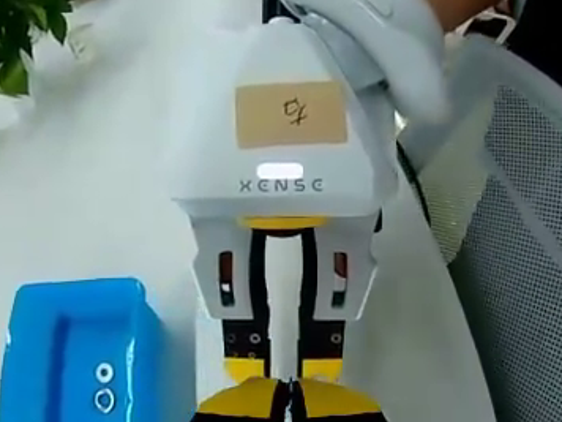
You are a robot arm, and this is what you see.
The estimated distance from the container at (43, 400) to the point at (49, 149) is 0.36 metres.
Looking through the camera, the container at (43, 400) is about 0.18 metres away.
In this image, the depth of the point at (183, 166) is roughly 0.08 metres.
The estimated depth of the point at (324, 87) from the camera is 0.07 metres.
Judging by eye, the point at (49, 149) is 0.40 metres from the camera.
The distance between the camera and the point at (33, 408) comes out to 0.17 metres.
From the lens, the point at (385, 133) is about 0.10 metres away.
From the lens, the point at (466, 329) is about 0.22 metres away.
